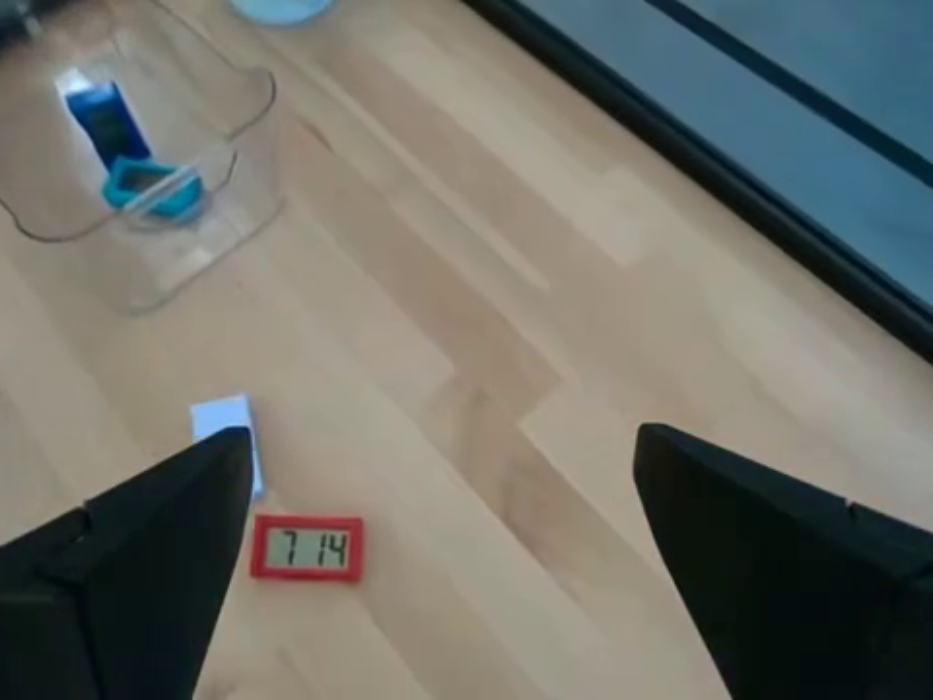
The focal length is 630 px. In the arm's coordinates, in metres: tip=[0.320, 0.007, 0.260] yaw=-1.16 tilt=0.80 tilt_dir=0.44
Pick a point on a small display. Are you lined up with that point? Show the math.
Small display: at (308, 551)
Spot straight below the gripper: (424, 584)
Error right in the image ≈ -0.066 m
Error up in the image ≈ 0.017 m
Image right, in the arm's axes = (cos(yaw), sin(yaw)) = (cos(-1.16), sin(-1.16)) = (0.399, -0.917)
Image up, in the arm's axes = (-sin(yaw), cos(yaw)) = (0.917, 0.399)
Move = error right * image right + error up * image up = -0.066 * (0.399, -0.917) + 0.017 * (0.917, 0.399) = (-0.011, 0.067) m
Target = tip + move = (0.320, 0.007) + (-0.011, 0.067) = (0.309, 0.074) m
Distance to move = sqrt((-0.011)^2 + 0.067^2) = 0.068 m
Lined up (within 0.02 m)? 0.068 >= 0.02, so no
